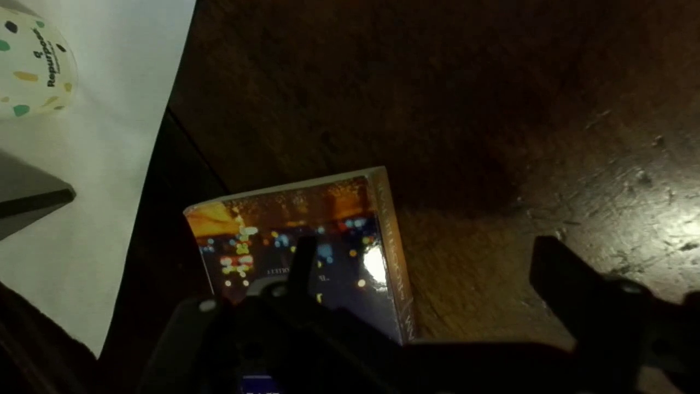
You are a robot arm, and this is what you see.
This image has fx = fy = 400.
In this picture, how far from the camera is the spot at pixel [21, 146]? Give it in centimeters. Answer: 28.0 cm
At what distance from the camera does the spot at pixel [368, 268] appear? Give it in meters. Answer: 0.198 m
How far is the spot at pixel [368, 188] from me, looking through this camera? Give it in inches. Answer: 7.5 in
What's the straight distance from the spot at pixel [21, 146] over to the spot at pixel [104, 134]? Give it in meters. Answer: 0.075 m
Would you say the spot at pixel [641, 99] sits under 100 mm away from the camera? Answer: no
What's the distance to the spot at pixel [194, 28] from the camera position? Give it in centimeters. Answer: 22.8 cm
